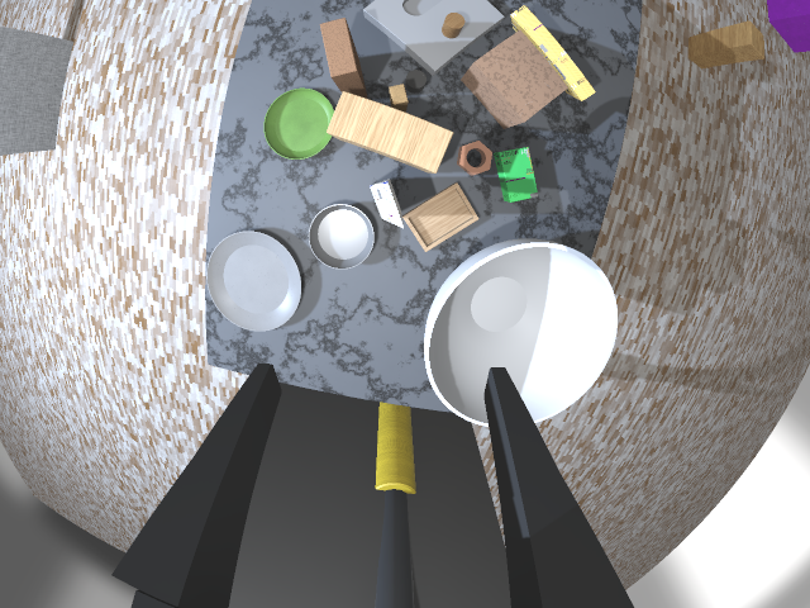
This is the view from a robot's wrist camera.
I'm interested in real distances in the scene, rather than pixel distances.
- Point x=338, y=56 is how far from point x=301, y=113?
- Roughly 14.5cm.
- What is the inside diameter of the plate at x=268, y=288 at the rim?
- Roughly 14.2cm.
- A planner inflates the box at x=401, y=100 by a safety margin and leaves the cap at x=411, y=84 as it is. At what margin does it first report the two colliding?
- Roughly 1.2cm.
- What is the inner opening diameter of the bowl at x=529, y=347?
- Roughly 22.5cm.
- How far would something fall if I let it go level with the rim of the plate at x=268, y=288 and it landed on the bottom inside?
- Roughly 1.4cm.
